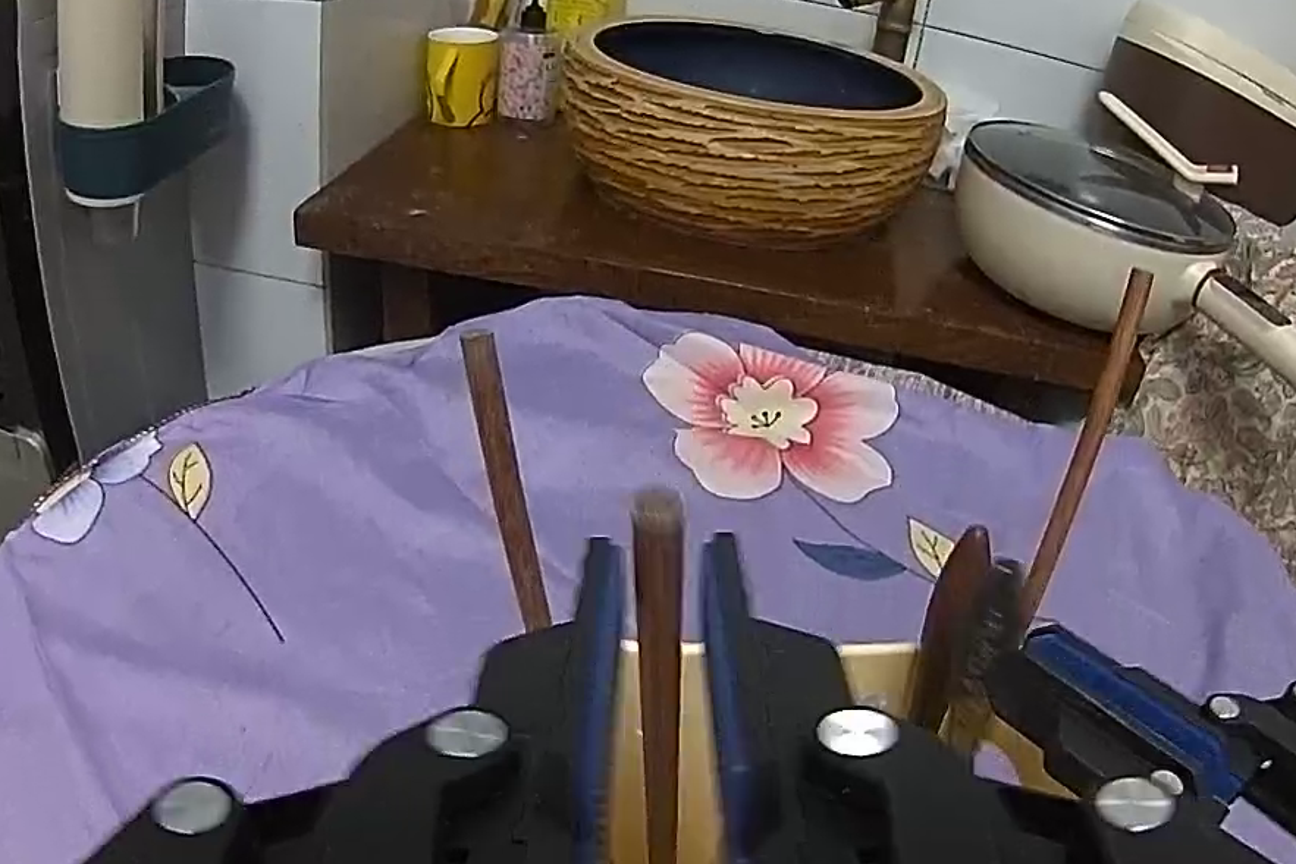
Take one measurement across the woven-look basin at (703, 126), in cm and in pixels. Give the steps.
Physical size: about 33.9 cm
Opposite edges: (566, 101), (929, 166)
Apparent size = sqrt((929 - 566)^2 + (166 - 101)^2) = 369 px
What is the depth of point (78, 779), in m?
0.28
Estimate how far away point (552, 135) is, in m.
1.02
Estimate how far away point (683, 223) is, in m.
0.81
